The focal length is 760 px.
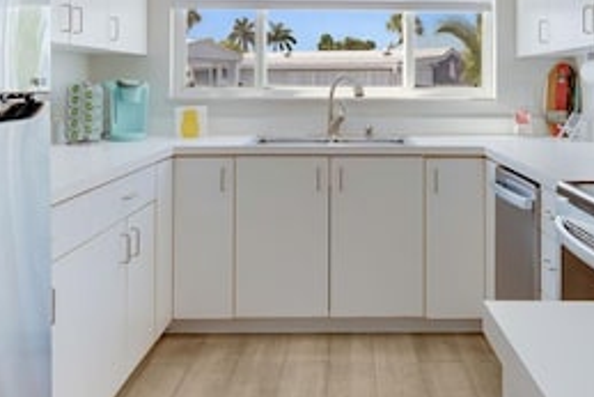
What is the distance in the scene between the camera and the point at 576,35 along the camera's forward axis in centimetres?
286

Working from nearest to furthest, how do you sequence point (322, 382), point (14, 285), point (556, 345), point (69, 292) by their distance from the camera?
point (556, 345), point (14, 285), point (69, 292), point (322, 382)

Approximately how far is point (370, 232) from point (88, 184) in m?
1.52

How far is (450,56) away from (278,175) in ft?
4.36

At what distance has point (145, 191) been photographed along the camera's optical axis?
10.1 ft

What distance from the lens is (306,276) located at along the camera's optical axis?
11.6 feet

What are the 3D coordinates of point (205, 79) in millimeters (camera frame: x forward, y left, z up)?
(4196, 503, 666)

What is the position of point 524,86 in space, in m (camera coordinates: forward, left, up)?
(4.04, -1.24, 0.61)

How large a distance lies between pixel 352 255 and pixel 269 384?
0.74 m

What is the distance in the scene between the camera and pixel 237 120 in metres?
4.11

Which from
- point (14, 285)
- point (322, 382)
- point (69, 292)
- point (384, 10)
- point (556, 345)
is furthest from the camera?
point (384, 10)

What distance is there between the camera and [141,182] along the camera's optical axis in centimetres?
300

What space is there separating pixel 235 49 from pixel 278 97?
37 cm

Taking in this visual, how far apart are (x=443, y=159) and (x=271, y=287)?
38.3 inches

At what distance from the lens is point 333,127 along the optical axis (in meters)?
3.97

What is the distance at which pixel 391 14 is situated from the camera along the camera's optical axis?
162 inches

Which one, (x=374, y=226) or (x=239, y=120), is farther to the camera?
(x=239, y=120)

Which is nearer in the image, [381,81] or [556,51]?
[556,51]

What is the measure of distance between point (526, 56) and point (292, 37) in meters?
1.26

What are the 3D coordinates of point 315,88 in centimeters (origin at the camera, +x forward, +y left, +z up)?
(414, -10, 61)

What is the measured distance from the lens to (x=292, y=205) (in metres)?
3.50

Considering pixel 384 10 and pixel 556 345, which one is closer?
pixel 556 345

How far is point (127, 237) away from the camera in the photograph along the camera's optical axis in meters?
2.83
